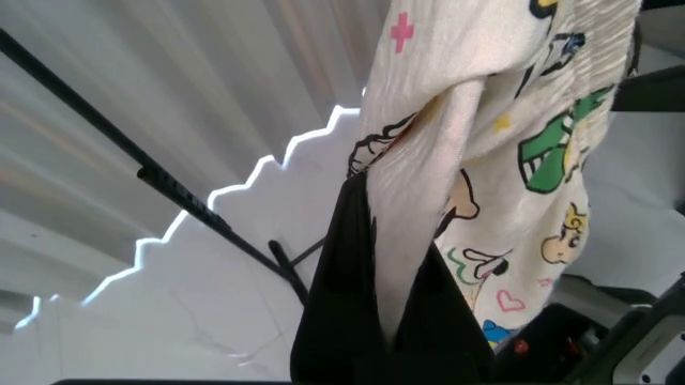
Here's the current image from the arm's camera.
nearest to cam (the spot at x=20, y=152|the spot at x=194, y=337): The spot at x=20, y=152.
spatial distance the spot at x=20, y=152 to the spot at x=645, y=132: 200cm.
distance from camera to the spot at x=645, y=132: 119cm.
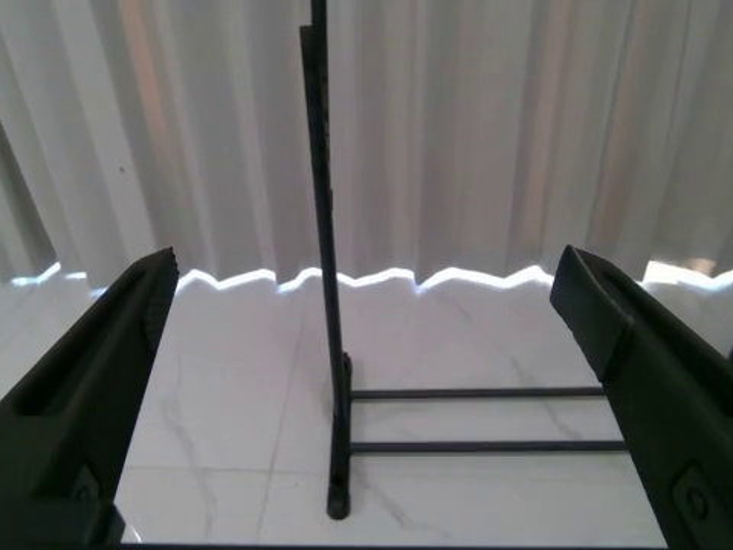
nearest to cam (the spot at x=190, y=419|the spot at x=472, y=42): The spot at x=190, y=419.
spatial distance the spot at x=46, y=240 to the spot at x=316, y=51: 134cm.
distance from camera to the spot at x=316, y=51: 61cm.
